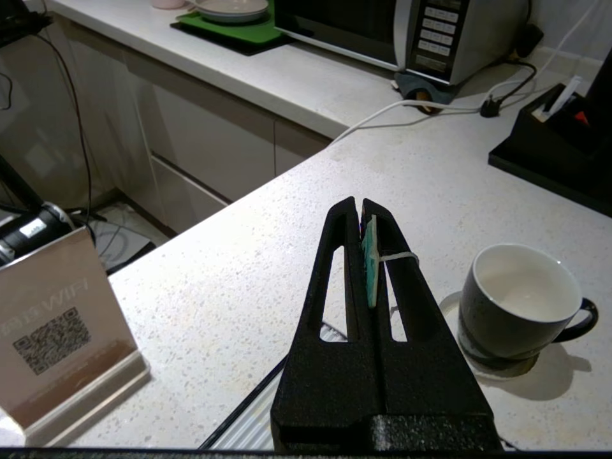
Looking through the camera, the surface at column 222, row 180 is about 1.178 m away.
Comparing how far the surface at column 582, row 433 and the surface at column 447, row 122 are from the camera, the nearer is the surface at column 582, row 433.
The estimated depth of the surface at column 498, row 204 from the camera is 0.585 m.
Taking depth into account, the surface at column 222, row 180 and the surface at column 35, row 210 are 0.475 m apart.
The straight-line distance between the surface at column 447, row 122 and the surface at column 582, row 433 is 0.561 m.
